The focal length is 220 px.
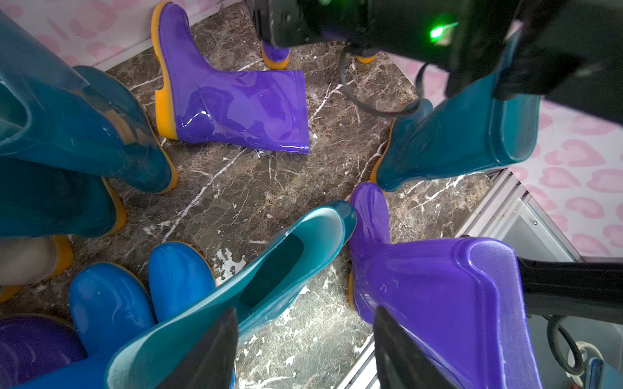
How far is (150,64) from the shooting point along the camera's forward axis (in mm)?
439

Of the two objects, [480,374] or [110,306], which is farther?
[110,306]

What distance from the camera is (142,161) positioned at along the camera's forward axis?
0.308m

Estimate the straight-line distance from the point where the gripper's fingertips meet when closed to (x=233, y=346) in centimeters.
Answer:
3.2

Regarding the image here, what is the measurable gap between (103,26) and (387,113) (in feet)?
1.913

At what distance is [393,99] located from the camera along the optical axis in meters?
0.537

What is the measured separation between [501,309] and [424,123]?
10.53 inches

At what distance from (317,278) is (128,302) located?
0.303 m

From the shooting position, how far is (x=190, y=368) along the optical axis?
63 mm

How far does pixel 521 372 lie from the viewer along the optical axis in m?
0.171

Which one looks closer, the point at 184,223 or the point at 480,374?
the point at 480,374

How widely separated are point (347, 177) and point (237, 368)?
0.389m

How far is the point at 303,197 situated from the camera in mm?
447

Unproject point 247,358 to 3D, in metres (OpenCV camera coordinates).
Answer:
(-0.097, 0.266, 0.376)

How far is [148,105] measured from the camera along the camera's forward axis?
16.66 inches

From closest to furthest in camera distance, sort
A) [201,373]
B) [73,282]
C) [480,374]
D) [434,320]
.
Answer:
[201,373] → [480,374] → [434,320] → [73,282]

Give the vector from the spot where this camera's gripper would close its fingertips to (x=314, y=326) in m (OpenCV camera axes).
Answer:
(0.020, 0.180, 0.310)

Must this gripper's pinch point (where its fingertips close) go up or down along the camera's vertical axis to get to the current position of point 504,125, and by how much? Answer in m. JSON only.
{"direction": "up", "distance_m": 0.115}

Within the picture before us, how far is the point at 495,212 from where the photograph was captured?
0.529m

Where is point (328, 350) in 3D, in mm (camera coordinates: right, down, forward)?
(44, 271, 402)

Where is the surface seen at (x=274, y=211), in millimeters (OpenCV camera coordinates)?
(-60, 32, 431)

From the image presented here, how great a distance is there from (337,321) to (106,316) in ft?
1.205

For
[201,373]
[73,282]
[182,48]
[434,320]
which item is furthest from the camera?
[182,48]

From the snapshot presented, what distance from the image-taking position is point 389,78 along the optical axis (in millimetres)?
546

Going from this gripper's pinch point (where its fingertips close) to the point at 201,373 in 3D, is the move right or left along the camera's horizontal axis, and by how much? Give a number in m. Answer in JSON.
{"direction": "left", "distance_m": 0.032}

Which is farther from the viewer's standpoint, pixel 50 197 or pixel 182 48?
pixel 182 48

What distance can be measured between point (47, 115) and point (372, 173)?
46.6 cm
